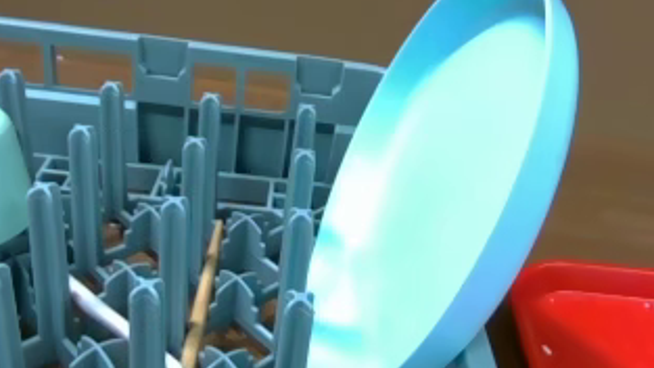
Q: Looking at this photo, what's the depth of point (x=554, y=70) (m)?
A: 0.192m, roughly.
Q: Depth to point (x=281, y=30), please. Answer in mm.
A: Maybe 596mm.
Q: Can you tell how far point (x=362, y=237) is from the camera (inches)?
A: That's 13.3in.
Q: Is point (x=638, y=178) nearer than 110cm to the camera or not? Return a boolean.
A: True
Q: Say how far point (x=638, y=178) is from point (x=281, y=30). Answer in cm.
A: Somewhere around 33.2cm.
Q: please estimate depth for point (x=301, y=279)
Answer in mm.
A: It's roughly 295mm from the lens.
